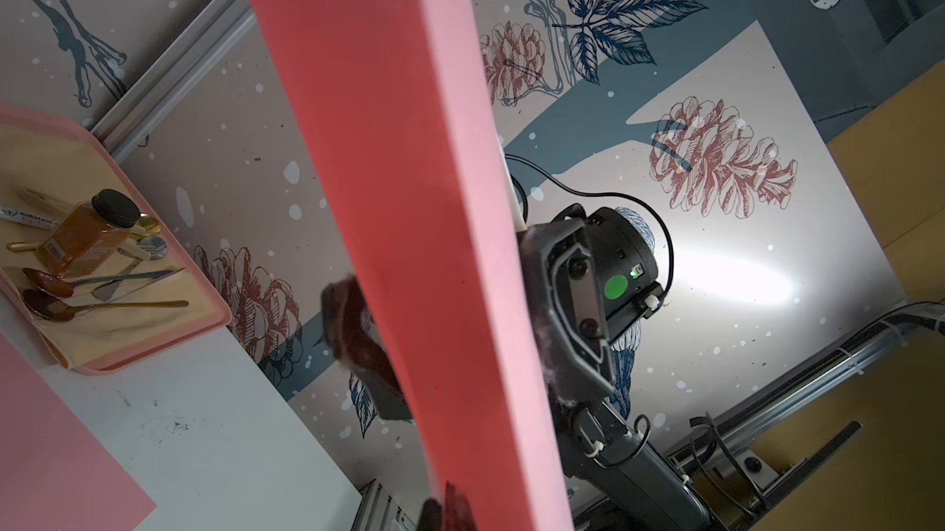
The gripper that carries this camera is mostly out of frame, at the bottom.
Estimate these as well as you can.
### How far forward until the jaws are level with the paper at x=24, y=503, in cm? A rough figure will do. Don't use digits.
fourteen centimetres

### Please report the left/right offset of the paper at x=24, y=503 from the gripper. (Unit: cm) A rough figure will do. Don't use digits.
thirty-four centimetres left

